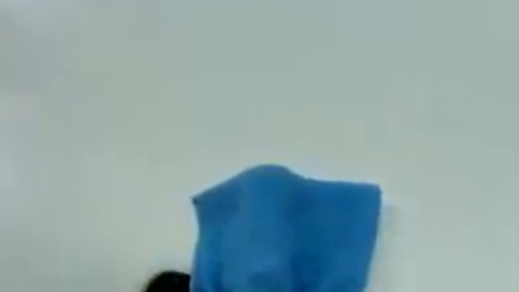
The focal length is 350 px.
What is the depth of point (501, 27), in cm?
15.6
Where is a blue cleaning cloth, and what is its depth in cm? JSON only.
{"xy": [287, 239], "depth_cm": 11.4}
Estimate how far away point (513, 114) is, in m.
0.138
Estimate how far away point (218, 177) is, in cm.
17.2
